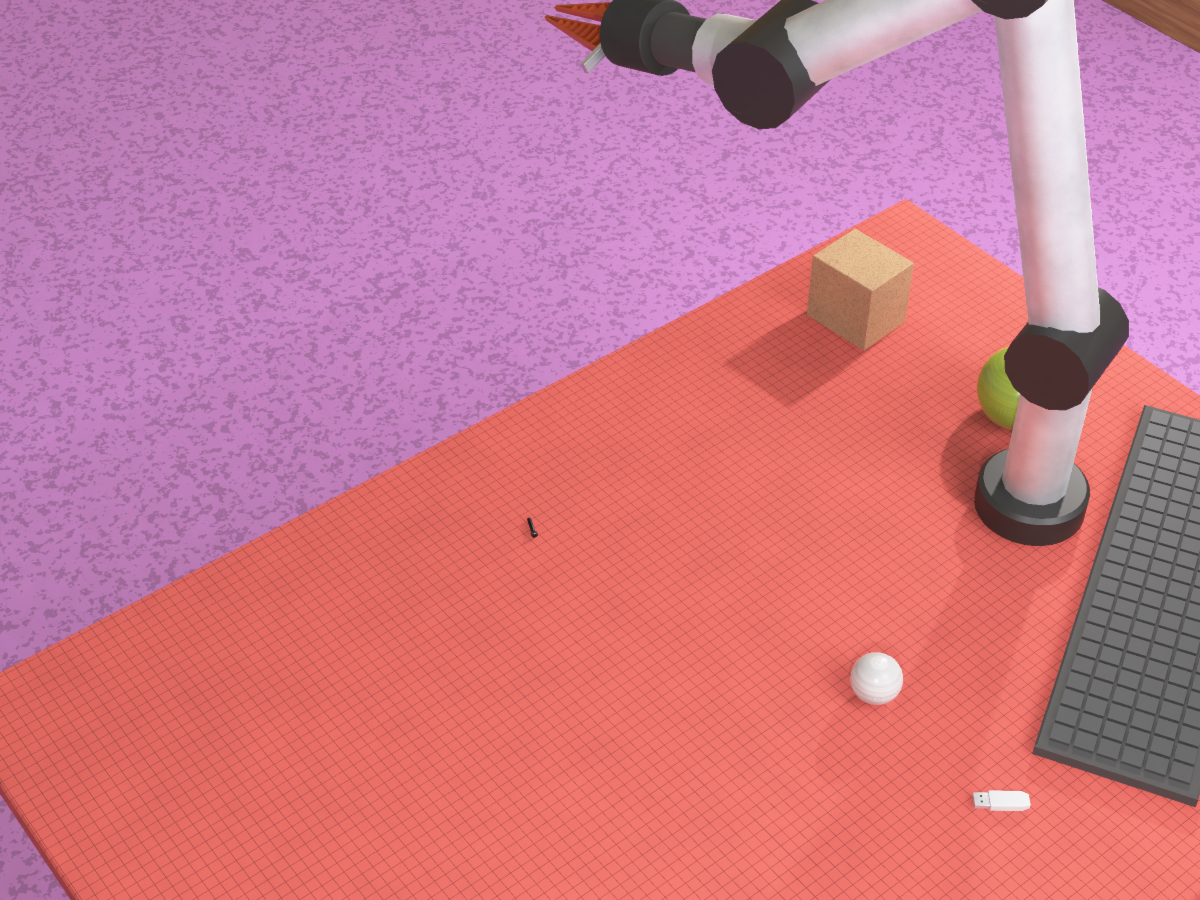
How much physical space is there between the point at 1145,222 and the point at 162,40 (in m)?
1.765

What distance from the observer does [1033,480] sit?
1623 mm

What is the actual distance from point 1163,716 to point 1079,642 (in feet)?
0.312

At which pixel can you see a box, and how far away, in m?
[859,288], 1.799 m

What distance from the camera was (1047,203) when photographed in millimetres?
1442

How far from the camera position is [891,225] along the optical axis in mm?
1986

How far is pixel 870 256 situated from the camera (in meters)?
1.825

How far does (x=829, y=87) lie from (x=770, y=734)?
6.557ft

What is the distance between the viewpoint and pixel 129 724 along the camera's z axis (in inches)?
59.61

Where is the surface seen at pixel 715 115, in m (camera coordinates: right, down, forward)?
(0.200, -0.580, 3.224)

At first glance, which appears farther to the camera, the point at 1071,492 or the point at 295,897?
the point at 1071,492

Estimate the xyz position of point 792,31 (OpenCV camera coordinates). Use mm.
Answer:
(149, -323, 1436)

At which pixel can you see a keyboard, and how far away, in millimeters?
[1139,627], 1566 millimeters

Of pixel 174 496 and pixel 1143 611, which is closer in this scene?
pixel 1143 611

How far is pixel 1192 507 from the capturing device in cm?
167.0

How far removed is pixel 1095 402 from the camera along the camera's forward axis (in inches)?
70.43

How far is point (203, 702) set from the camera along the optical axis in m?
1.530

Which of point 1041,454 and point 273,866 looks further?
point 1041,454

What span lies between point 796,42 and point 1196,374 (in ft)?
4.981
